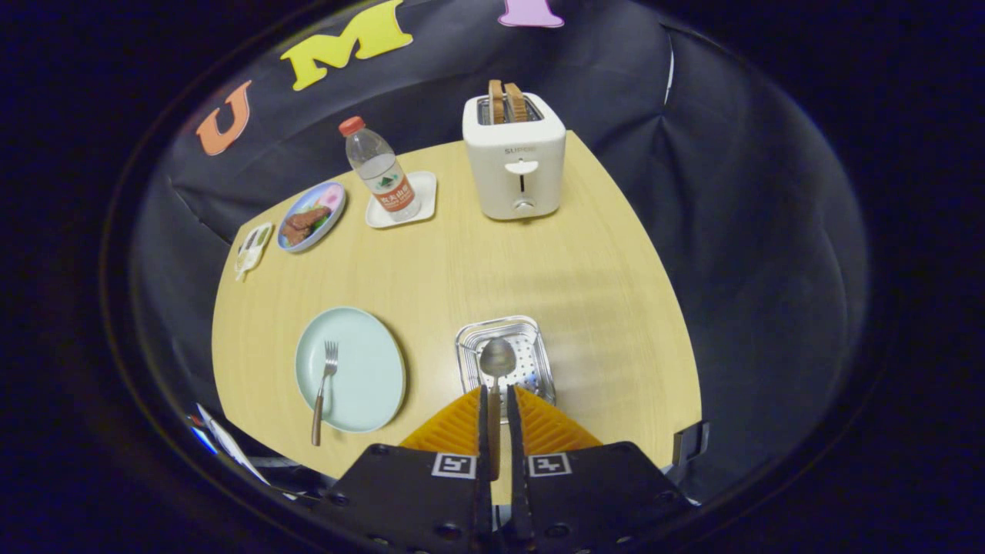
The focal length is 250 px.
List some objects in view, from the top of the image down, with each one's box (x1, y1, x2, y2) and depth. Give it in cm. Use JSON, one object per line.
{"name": "bread slice", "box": [489, 79, 506, 125], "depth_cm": 24.3}
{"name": "bread slice", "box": [505, 83, 528, 122], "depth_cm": 23.8}
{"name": "white toaster", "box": [462, 92, 566, 220], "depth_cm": 25.8}
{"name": "plastic water bottle", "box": [339, 116, 420, 222], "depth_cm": 24.6}
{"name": "white square plate", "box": [366, 171, 437, 229], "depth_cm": 43.6}
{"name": "oval plate", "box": [277, 181, 346, 252], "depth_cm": 42.7}
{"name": "light green plate", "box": [296, 307, 406, 432], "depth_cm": 26.9}
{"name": "metal wire basket", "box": [456, 315, 556, 424], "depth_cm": 26.9}
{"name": "fork", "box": [312, 341, 339, 446], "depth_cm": 29.7}

